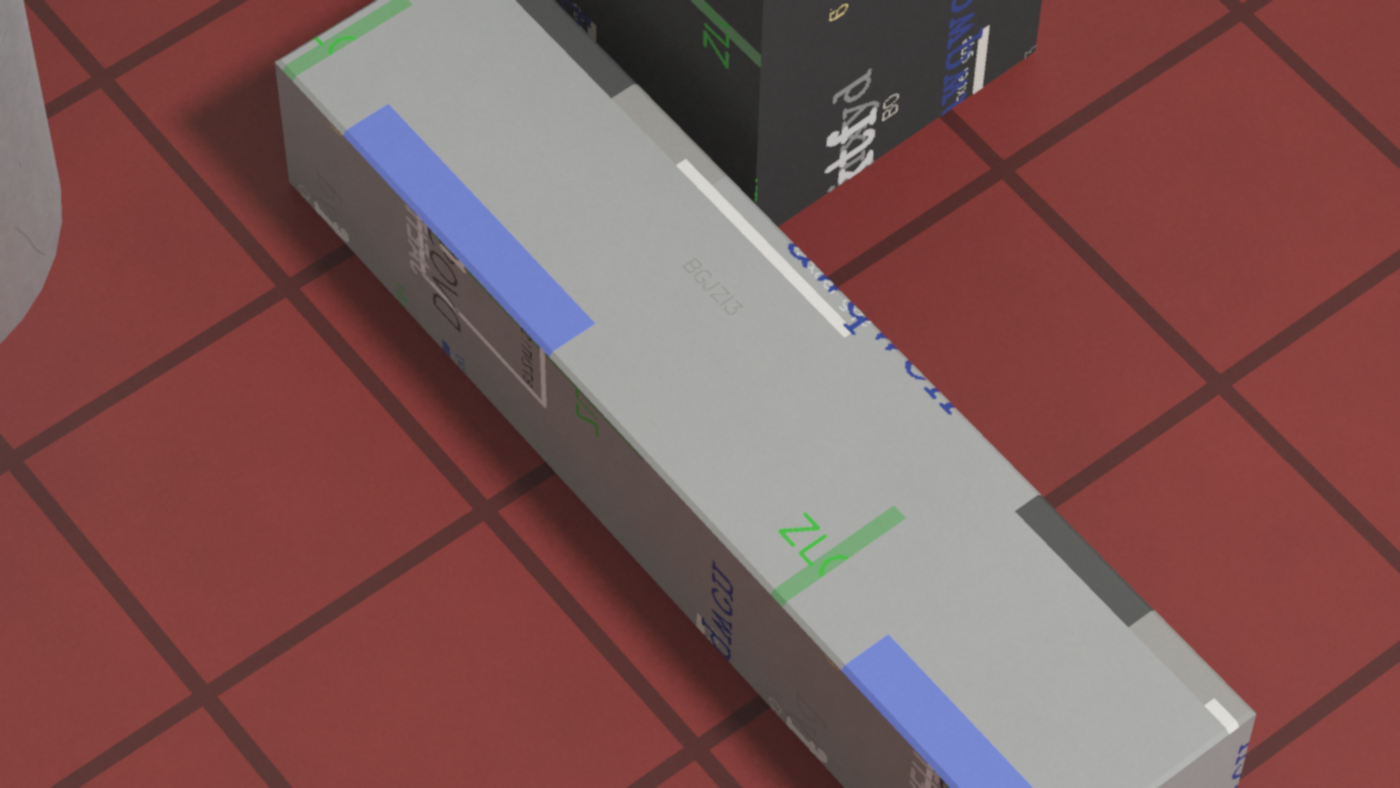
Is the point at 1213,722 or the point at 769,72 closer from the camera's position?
the point at 1213,722

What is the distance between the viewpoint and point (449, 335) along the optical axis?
27.81 inches

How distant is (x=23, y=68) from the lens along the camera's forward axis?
2.244ft

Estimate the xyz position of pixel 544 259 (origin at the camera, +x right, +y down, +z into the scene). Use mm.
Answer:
(-25, -22, 681)

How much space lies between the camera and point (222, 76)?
0.74 m

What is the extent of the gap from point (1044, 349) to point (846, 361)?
0.186 feet

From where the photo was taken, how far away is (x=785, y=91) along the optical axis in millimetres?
695

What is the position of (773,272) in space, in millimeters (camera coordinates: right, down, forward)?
(12, -20, 680)

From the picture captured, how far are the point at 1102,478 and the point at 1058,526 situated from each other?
0.160 feet

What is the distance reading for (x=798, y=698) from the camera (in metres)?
0.66

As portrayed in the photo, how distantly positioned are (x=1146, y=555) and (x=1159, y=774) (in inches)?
2.72

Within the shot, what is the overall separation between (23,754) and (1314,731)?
20.6 cm

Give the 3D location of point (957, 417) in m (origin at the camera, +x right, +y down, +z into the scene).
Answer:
(0.040, 0.004, 0.666)

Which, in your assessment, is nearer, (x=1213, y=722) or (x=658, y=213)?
(x=1213, y=722)

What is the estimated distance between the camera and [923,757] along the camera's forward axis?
2.080 feet

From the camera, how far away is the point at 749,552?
2.139ft

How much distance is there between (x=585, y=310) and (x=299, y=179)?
7.5cm

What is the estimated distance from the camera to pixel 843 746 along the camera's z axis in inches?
25.97

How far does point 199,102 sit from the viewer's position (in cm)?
74.1
